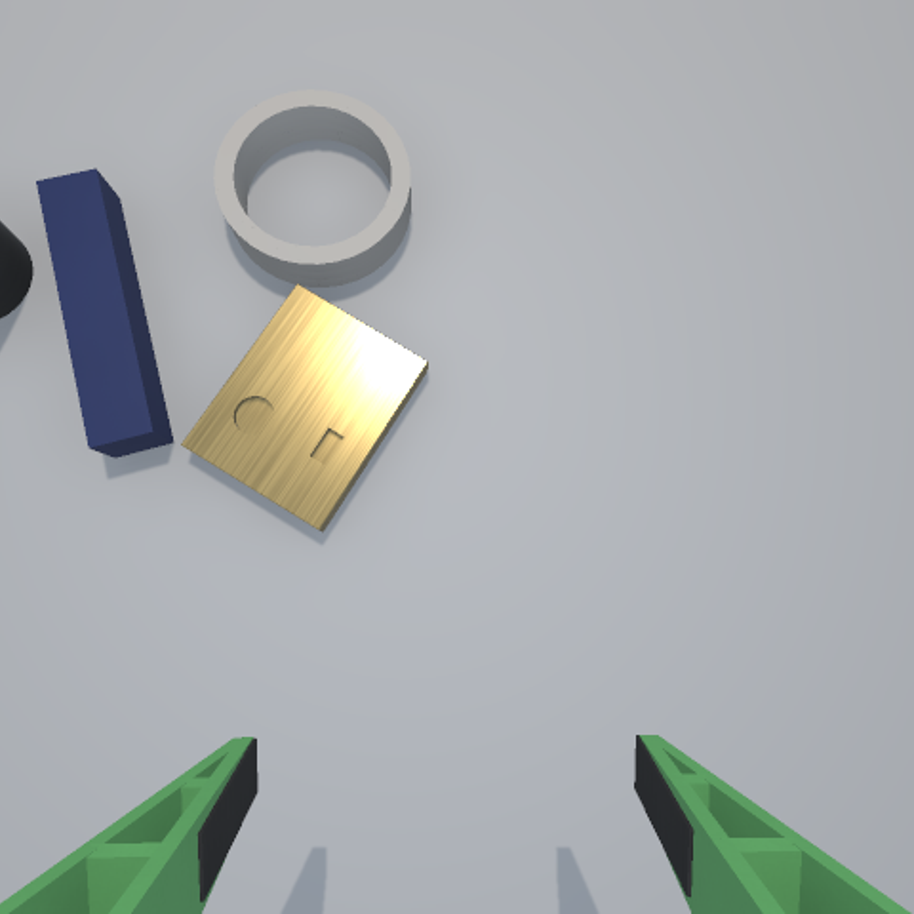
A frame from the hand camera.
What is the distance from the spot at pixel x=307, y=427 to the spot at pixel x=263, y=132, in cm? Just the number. 15.3
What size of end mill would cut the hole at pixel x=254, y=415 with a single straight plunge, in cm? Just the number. 1.9
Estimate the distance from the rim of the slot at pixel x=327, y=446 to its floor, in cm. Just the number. 0.4
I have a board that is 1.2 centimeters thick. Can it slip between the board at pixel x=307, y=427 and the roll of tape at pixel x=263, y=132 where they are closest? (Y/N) N
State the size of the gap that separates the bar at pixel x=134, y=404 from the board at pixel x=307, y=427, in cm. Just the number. 0.9
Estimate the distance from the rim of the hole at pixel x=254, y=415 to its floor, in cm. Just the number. 0.4
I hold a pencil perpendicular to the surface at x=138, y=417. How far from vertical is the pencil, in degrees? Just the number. 1
